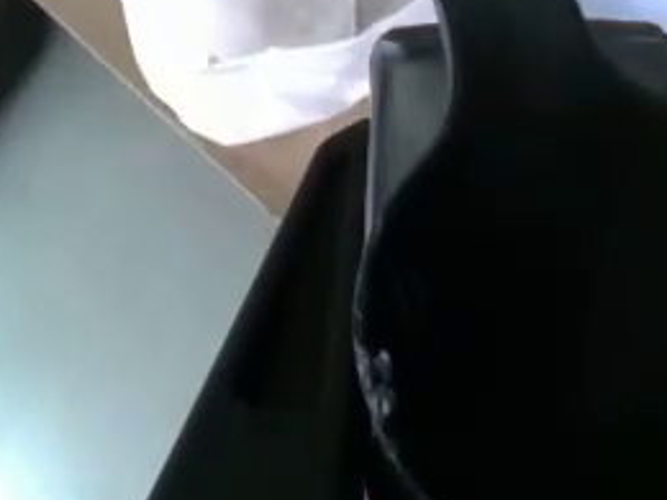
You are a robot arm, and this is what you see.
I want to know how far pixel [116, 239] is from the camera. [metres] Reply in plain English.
I'd say 1.75 m.

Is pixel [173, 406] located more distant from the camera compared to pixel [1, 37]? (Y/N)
N

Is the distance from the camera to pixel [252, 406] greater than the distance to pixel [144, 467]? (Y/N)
N

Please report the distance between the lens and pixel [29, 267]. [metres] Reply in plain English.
Depth: 1.86 m.

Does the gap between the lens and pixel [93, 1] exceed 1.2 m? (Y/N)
N

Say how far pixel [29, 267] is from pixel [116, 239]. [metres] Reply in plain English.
0.24 m

